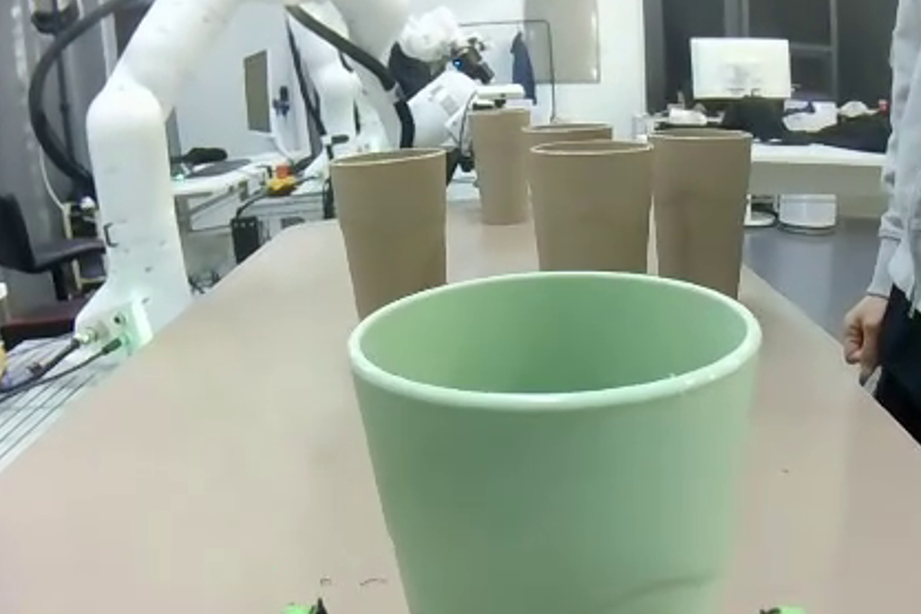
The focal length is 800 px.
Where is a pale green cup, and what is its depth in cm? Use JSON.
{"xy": [555, 416], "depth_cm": 12.5}
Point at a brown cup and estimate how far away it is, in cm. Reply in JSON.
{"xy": [701, 166], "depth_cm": 59.5}
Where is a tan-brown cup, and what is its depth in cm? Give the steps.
Location: (392, 199)
Endpoints: (345, 238), (445, 223)
Size in the image = sqrt((445 - 345)**2 + (238 - 223)**2) = 101 px
True size ~ 7.6 cm
Depth = focal length * true size / size in the image = 800 * 7.6 / 101 = 60.2 cm
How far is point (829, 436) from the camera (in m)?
0.459
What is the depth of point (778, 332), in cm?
63.7
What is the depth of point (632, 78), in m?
5.582
